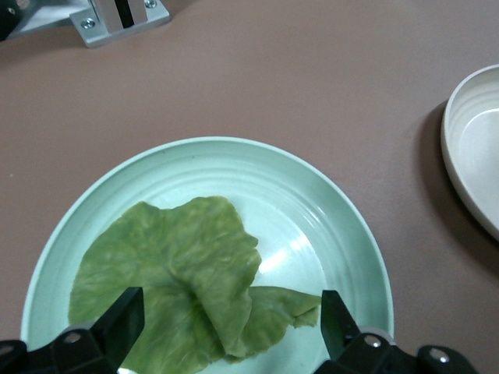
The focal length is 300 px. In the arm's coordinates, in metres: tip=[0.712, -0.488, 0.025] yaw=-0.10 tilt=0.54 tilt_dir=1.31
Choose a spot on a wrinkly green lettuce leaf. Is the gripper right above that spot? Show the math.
Wrinkly green lettuce leaf: at (191, 255)
Going straight down, the gripper lands at: (232, 304)
Gap right in the picture ≈ -0.024 m
Gap up in the picture ≈ 0.028 m
Picture right, in the arm's axes = (cos(yaw), sin(yaw)) = (cos(-0.10), sin(-0.10)) = (0.995, -0.100)
Picture up, in the arm's axes = (-sin(yaw), cos(yaw)) = (0.100, 0.995)
Move = gap right * picture right + gap up * picture up = -0.024 * (0.995, -0.100) + 0.028 * (0.100, 0.995) = (-0.021, 0.030) m
Target = tip + move = (0.712, -0.488) + (-0.021, 0.030) = (0.691, -0.458) m
Length of the move = sqrt((-0.021)^2 + 0.030^2) = 0.037 m
Lined up (within 0.02 m)? 0.037 >= 0.02, so no
